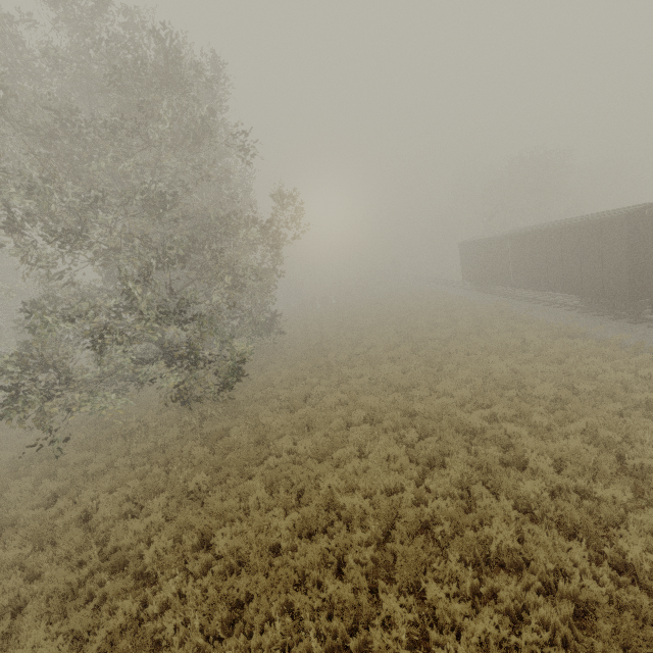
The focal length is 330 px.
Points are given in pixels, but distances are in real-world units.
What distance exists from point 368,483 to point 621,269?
47.1 feet

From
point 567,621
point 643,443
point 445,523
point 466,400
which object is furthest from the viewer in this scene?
point 466,400

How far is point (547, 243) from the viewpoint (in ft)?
60.2

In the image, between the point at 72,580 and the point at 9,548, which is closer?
the point at 72,580

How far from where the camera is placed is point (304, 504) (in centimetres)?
781

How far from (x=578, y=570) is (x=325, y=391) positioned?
33.9 feet

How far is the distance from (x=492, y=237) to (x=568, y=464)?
20.8 m

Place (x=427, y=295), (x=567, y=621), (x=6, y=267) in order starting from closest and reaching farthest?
(x=567, y=621), (x=6, y=267), (x=427, y=295)

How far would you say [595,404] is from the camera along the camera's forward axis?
9.70 m

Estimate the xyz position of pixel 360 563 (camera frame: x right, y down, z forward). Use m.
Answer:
(0.65, 4.53, 6.23)

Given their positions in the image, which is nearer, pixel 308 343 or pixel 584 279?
pixel 584 279

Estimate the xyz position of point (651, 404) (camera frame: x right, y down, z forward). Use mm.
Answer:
(8981, 2157, 9023)

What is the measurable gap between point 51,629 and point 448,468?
320 inches

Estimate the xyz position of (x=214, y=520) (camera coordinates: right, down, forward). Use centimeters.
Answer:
(-253, 440, 740)

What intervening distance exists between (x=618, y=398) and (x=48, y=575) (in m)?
15.2

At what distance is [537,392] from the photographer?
11430 millimetres

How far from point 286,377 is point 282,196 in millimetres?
8950

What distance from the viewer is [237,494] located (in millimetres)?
8422

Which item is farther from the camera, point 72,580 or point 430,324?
point 430,324

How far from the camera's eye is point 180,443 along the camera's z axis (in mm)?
11977

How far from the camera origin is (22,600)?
22.1 ft

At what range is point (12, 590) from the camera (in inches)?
276
